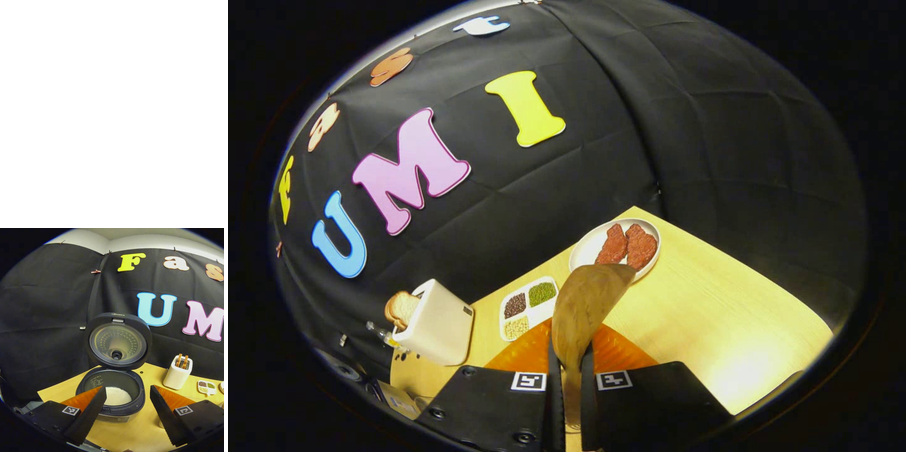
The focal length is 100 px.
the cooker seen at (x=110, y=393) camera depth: 15 in
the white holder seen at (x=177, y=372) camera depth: 16 in
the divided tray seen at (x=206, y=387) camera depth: 13 in
